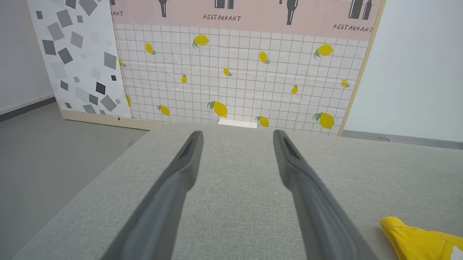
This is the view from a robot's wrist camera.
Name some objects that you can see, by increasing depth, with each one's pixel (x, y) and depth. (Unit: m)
- white rectangular object: [76, 38], 0.908 m
- white rectangular object: [241, 124], 0.983 m

